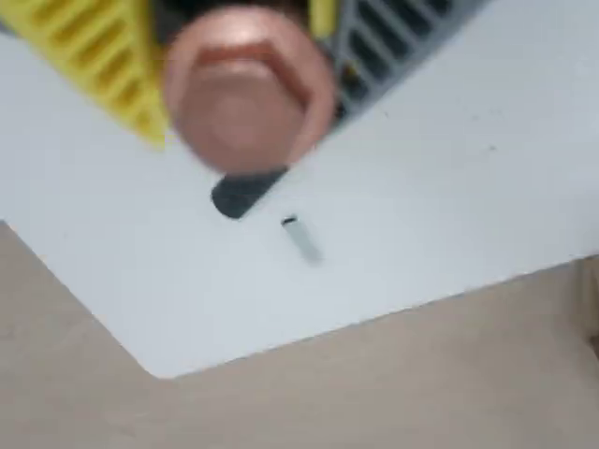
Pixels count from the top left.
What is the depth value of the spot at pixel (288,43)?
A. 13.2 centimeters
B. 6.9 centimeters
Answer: B. 6.9 centimeters
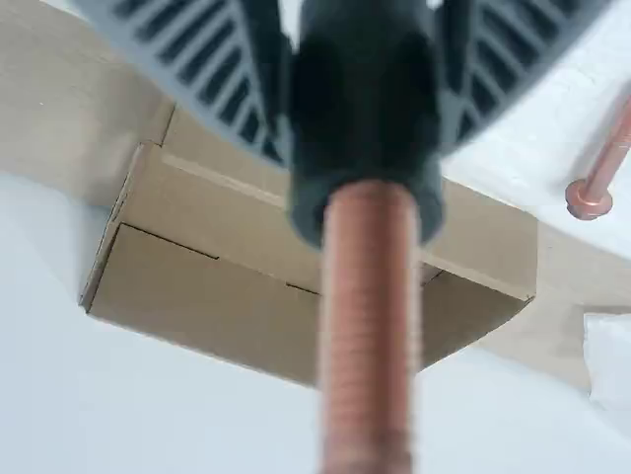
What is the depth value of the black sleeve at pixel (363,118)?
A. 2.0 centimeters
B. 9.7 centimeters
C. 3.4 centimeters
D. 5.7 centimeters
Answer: B. 9.7 centimeters
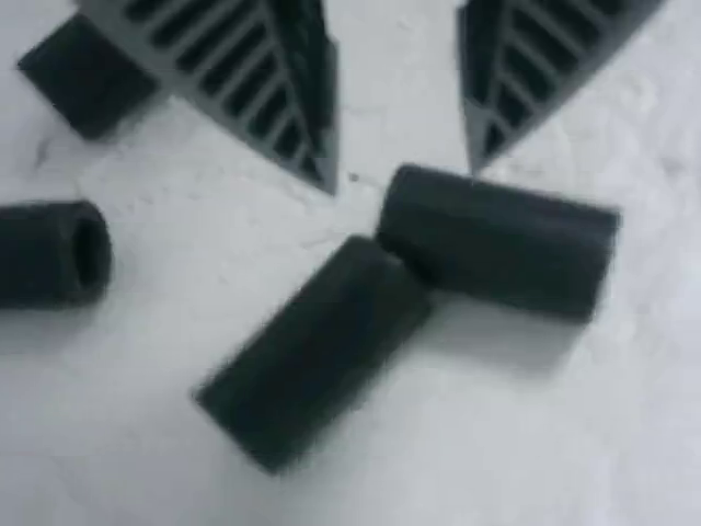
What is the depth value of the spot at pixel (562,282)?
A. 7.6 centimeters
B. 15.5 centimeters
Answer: B. 15.5 centimeters
